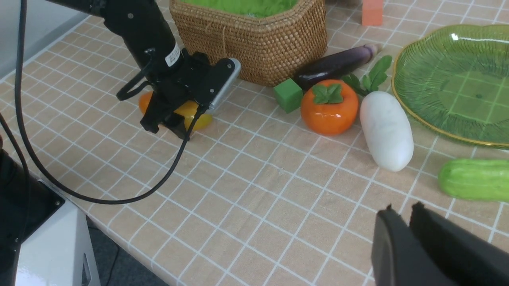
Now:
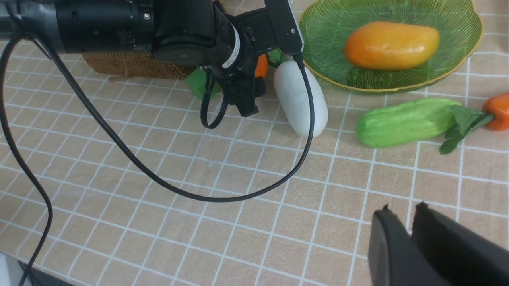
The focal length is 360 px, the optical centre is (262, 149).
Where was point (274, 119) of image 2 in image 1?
[352, 144]
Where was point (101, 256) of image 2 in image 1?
[163, 232]
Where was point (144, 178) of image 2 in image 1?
[217, 170]
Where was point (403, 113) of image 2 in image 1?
[493, 169]
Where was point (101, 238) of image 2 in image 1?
[166, 215]
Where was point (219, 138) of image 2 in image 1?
[294, 150]
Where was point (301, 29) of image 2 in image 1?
[397, 63]
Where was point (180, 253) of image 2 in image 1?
[236, 249]
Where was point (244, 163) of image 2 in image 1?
[314, 180]
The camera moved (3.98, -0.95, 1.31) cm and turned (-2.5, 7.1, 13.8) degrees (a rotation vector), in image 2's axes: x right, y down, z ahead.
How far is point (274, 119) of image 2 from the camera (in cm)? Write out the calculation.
Match in image 1: (352, 144)
Lens distortion: small
With the camera's turn undone = (352, 144) rotated by (2.5, -7.1, -13.8) degrees = (301, 113)
Disparity in x = 301 - 274 = 27 px
Pixels from centre = 301 - 262 = 39 px
Depth = (focal length × move right - pixels from centre × move ahead) / disparity = (360 × 3.98 - 39 × 1.31) / 27 = (1432.8 - 51.09) / 27 = 1381.71 / 27 = 51.2 cm
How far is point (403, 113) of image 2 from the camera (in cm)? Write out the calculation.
Match in image 1: (493, 169)
Lens distortion: small
With the camera's turn undone = (493, 169) rotated by (2.5, -7.1, -13.8) degrees = (432, 106)
Disparity in x = 432 - 403 = 29 px
Pixels from centre = 432 - 262 = 170 px
Depth = (focal length × move right - pixels from centre × move ahead) / disparity = (360 × 3.98 - 170 × 1.31) / 29 = (1432.8 - 222.7) / 29 = 1210.1 / 29 = 41.7 cm
